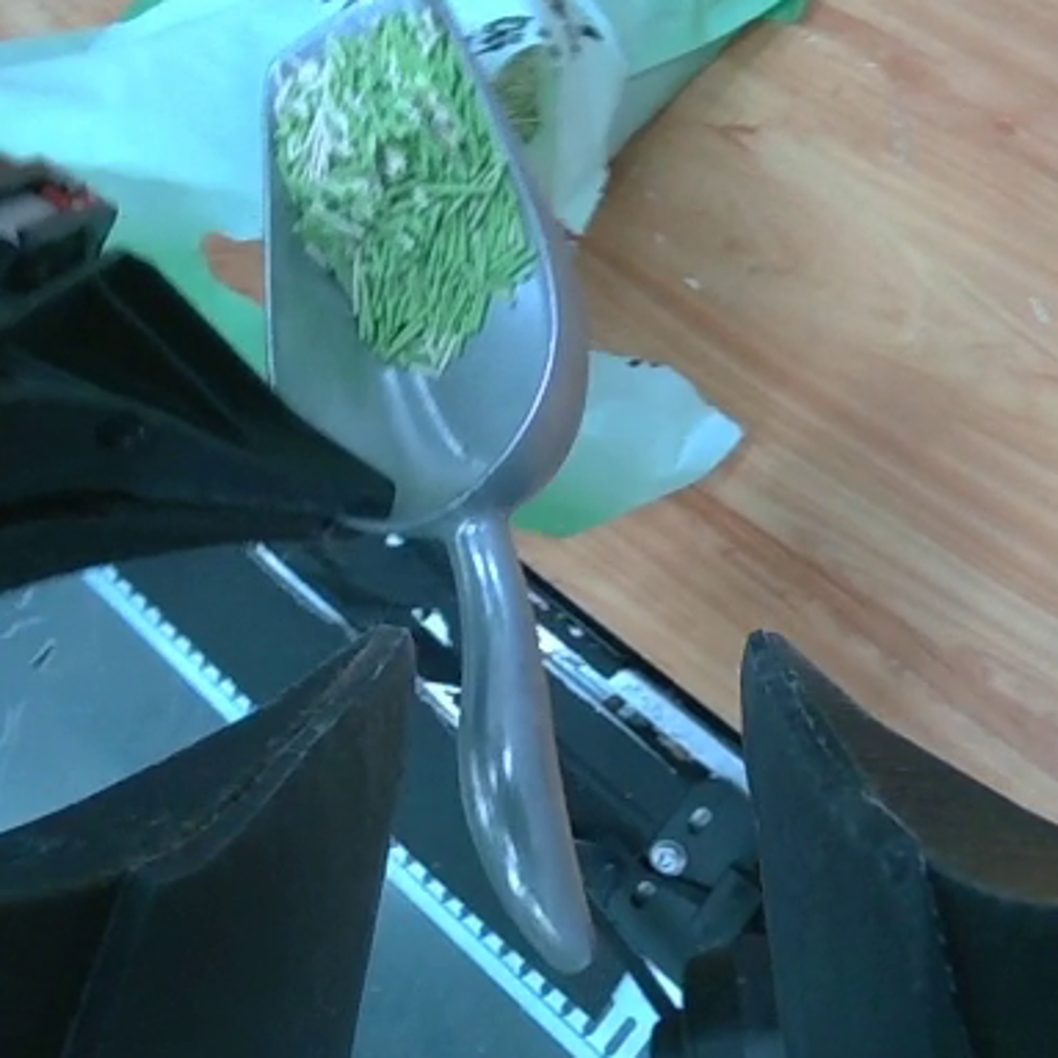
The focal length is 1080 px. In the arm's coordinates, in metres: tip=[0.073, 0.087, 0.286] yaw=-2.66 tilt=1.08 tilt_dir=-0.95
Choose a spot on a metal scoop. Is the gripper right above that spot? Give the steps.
Metal scoop: at (473, 437)
Going straight down, the gripper lands at: (781, 707)
Error right in the image ≈ -0.054 m
Error up in the image ≈ 0.060 m
Image right, in the arm's axes = (cos(yaw), sin(yaw)) = (cos(-2.66), sin(-2.66)) = (-0.886, -0.463)
Image up, in the arm's axes = (-sin(yaw), cos(yaw)) = (0.463, -0.886)
Move = error right · image right + error up · image up = -0.054 · (-0.886, -0.463) + 0.060 · (0.463, -0.886) = (0.076, -0.028) m
Goal = tip + move = (0.073, 0.087) + (0.076, -0.028) = (0.149, 0.059) m
Length of the move = √(0.076² + (-0.028)²) = 0.081 m
Lined up (within 0.02 m)? 0.081 ≥ 0.02, so no
